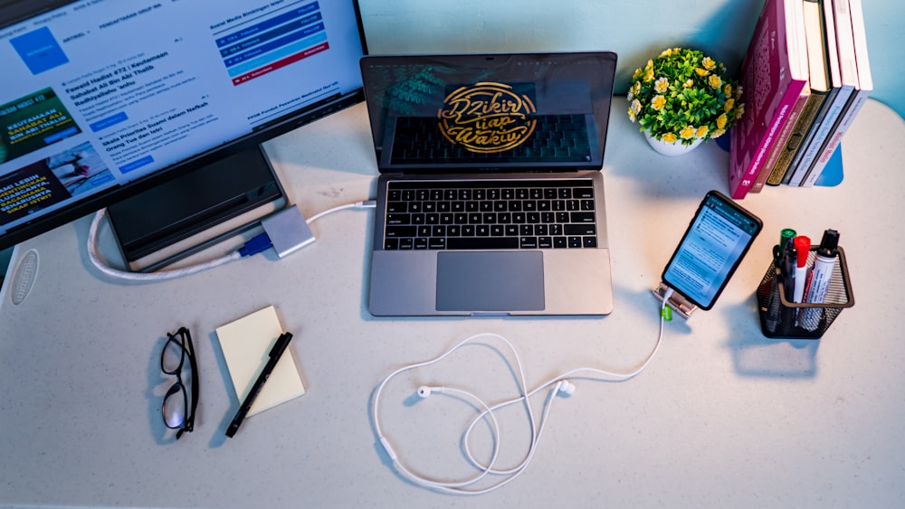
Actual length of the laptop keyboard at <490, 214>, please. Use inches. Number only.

10.5

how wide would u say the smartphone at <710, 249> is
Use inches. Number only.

2.8

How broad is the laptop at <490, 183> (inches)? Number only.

11.1

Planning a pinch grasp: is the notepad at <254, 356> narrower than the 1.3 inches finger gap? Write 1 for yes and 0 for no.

0

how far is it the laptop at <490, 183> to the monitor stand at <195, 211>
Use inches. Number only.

15.2

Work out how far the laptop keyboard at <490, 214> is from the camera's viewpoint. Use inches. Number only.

40.8

